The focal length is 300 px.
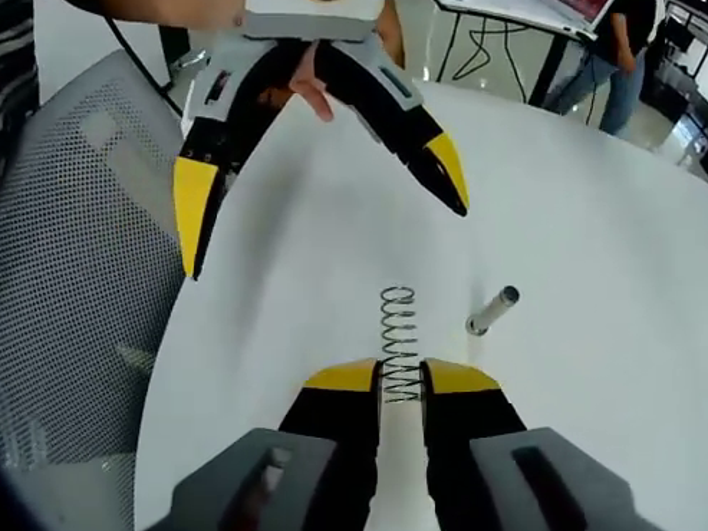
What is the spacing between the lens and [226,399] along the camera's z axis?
0.581ft

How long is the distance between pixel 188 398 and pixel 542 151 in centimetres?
45.8

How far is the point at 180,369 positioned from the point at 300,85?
218 mm

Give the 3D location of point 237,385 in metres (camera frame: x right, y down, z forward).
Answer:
(-0.079, 0.081, 0.183)

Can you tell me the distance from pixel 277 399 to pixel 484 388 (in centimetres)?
14.0

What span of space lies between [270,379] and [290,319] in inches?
1.79

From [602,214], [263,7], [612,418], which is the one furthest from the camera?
[602,214]

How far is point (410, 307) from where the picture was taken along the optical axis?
0.215m

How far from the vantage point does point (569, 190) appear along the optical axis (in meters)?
0.287

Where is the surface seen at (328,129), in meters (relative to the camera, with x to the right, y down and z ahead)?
(-0.033, -0.154, 0.324)

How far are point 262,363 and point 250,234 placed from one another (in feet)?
0.358

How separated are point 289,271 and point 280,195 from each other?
82 mm

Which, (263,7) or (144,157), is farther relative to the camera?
(144,157)

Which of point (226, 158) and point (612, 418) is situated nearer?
point (226, 158)

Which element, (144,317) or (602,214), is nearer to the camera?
(144,317)

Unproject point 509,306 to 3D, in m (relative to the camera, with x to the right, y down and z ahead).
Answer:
(0.087, 0.025, 0.156)

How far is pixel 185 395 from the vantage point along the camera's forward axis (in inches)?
6.92

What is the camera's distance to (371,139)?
31.5 cm

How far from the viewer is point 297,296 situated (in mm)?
219

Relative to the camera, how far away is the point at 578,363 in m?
0.185

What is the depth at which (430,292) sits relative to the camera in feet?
0.725

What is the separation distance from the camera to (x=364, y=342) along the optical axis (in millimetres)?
202

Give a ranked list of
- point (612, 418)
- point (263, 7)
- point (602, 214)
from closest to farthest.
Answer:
point (263, 7) → point (612, 418) → point (602, 214)
